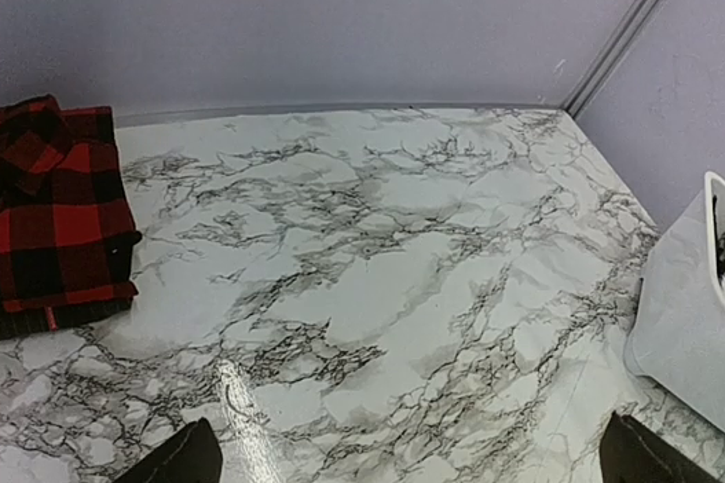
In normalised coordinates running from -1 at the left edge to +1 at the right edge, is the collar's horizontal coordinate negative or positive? negative
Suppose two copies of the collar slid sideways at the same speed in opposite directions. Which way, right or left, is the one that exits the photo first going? left
